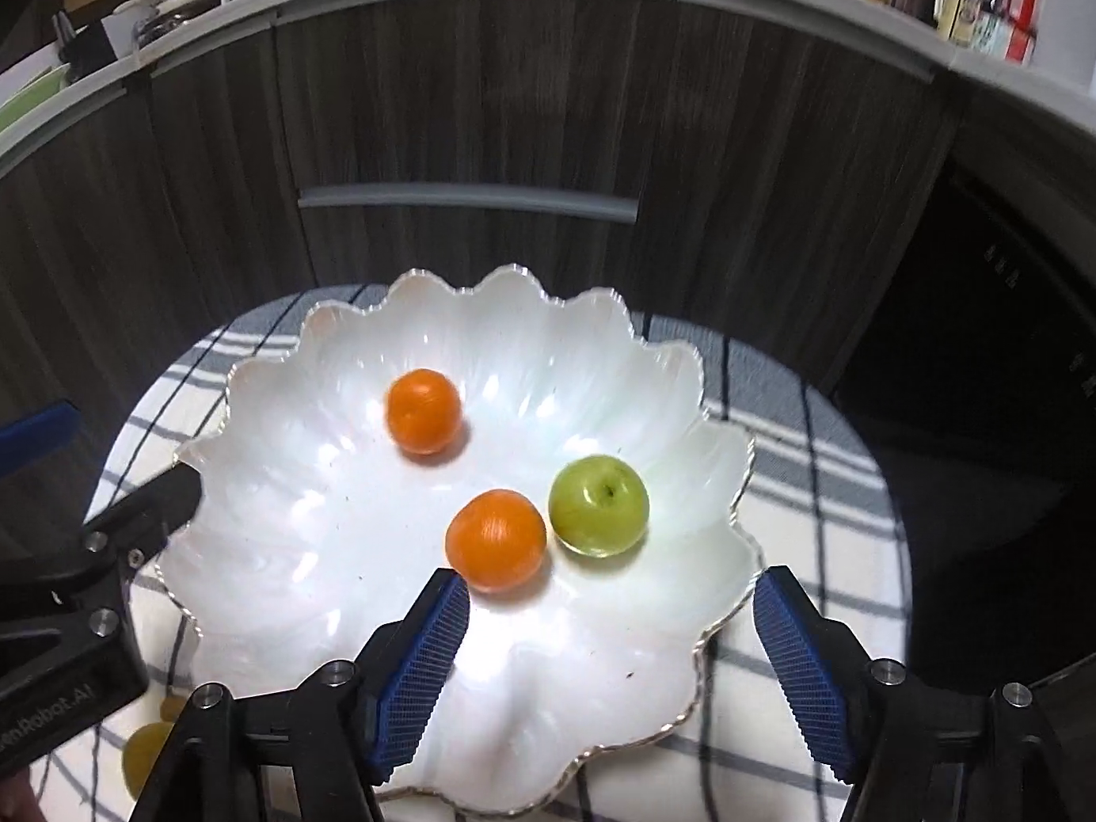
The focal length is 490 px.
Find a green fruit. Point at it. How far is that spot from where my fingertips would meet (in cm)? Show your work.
Where the fingertips would meet: at (614, 579), depth ~ 12.9 cm
Green fruit: at (596, 505), depth ~ 21.7 cm
Forward = object depth - fingertip depth = 21.7 - 12.9 = 8.8 cm
Right of the fingertips ~ -0.7 cm
Down from the fingertips ~ -0.9 cm
Straight-line distance = sqrt(forward**2 + right**2 + down**2) = sqrt(8.8**2 + (-0.7)**2 + (-0.9)**2) = 8.9 cm
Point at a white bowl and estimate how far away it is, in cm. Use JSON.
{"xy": [315, 537], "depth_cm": 22.9}
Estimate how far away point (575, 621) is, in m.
0.223
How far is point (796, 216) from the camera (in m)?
0.627
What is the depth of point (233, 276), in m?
0.763
